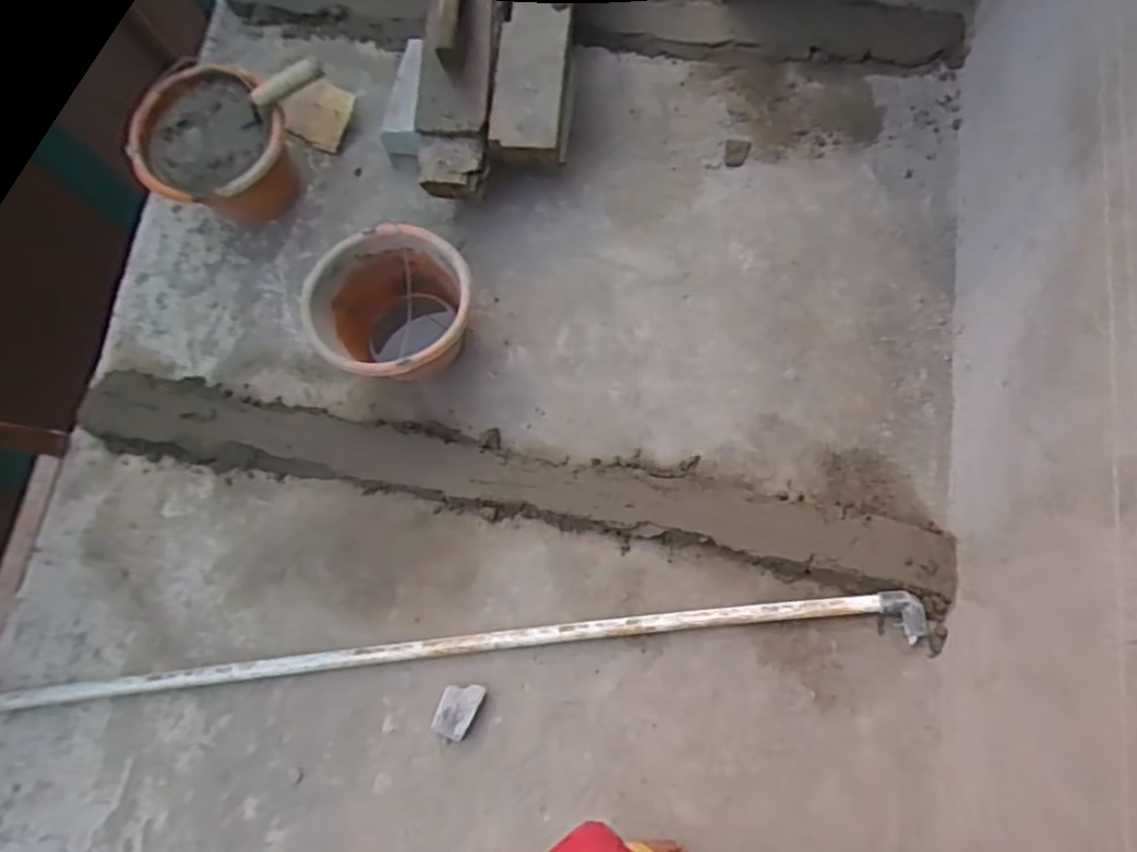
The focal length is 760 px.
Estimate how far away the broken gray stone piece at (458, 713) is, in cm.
116.6
